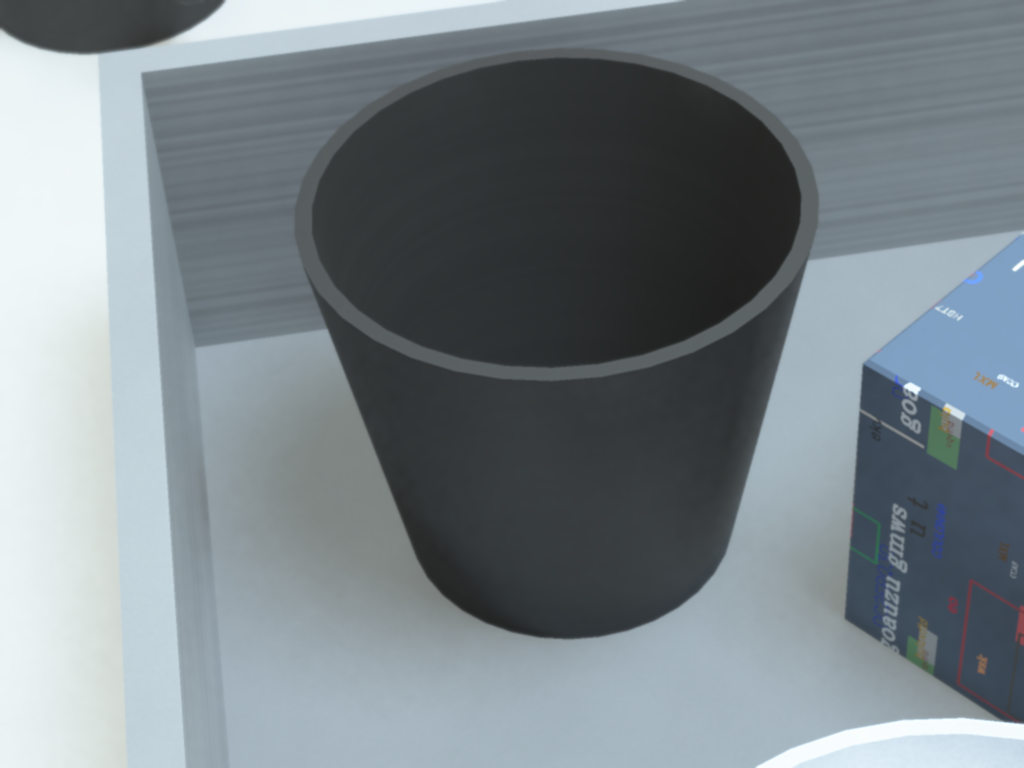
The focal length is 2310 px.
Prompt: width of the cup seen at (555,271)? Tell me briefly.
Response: Something like 84 mm.

